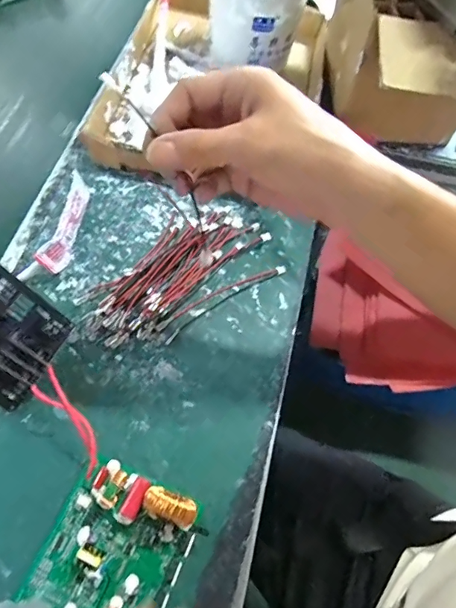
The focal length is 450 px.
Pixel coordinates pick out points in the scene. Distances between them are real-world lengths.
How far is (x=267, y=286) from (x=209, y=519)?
20.9 cm

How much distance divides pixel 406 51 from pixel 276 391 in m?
0.323

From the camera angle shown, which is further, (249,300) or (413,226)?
(249,300)

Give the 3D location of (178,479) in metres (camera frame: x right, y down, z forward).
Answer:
(-0.038, 0.135, 0.348)

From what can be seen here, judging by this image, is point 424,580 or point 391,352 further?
point 391,352

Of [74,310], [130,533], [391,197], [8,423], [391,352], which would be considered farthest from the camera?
[391,352]

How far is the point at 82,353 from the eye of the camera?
15.46 inches

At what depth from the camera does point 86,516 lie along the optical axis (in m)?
0.332

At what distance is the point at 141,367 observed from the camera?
1.287 feet

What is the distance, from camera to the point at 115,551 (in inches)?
12.78

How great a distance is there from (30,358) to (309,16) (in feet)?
1.862

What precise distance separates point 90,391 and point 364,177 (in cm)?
27.1

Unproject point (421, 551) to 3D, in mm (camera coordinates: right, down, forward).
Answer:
(187, 239, 439)

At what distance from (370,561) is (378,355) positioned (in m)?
0.461

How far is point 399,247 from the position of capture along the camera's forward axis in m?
0.290

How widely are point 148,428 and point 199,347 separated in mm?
83

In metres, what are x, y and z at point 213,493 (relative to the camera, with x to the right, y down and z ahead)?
(-0.011, 0.146, 0.347)

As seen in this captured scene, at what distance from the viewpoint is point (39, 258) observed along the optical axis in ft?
1.336

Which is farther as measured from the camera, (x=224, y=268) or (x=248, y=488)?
(x=224, y=268)

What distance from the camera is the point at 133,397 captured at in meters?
0.379

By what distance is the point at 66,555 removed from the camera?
1.050 ft

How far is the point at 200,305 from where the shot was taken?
421 millimetres

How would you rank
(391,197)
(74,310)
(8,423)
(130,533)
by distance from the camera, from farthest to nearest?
(74,310), (8,423), (130,533), (391,197)
